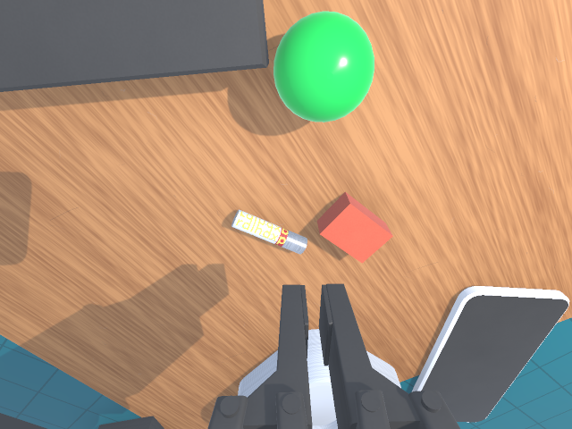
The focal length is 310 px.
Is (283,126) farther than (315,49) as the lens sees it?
Yes

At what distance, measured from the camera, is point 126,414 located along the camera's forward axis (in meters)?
0.28

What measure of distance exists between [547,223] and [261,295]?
182mm

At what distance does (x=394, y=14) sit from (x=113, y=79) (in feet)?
0.39

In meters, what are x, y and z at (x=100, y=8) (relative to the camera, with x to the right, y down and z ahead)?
(-0.063, -0.070, 0.105)

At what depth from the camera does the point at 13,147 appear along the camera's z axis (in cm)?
15.8

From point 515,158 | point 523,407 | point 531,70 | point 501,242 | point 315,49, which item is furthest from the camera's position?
point 523,407

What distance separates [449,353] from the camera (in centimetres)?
23.2

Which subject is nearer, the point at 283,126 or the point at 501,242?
the point at 283,126

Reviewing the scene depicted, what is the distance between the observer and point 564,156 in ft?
0.54

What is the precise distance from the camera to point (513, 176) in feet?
0.56

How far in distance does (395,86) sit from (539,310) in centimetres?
18.6

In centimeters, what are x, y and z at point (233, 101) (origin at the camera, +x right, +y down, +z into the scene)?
(-2.5, -5.4, 14.8)

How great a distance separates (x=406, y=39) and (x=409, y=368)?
0.24 meters

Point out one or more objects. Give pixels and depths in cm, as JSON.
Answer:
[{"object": "block", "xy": [353, 228], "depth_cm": 16.8}, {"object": "ball", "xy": [323, 66], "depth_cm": 10.6}, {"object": "phone", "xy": [488, 346], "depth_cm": 22.9}, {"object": "battery", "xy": [269, 231], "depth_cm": 17.4}]

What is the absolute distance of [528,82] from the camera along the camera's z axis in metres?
0.15

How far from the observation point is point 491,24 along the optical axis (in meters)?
0.14

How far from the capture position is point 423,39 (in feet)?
0.45
